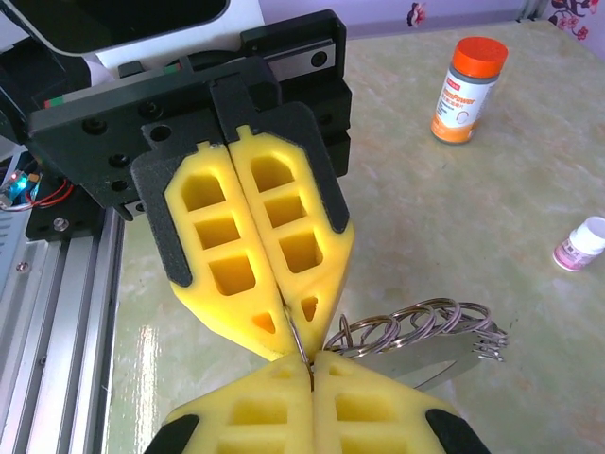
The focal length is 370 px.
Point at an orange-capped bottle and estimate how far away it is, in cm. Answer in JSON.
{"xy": [479, 56], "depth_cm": 36.8}
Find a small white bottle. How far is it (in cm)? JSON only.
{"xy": [584, 243], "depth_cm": 31.7}
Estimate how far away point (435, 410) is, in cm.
6.4
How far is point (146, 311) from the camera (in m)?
0.319
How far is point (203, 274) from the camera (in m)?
0.094
